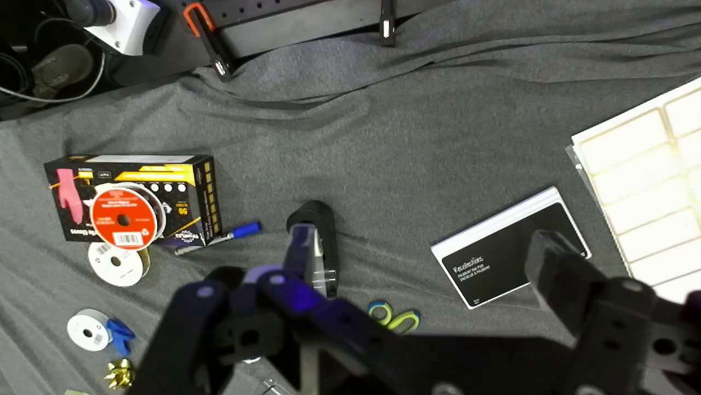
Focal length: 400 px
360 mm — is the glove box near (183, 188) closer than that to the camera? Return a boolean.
False
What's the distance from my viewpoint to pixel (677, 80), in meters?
0.515
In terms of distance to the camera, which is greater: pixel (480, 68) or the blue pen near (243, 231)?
blue pen near (243, 231)
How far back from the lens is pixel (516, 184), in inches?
23.2
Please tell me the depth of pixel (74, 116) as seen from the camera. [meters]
0.638
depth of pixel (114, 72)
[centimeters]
60.3
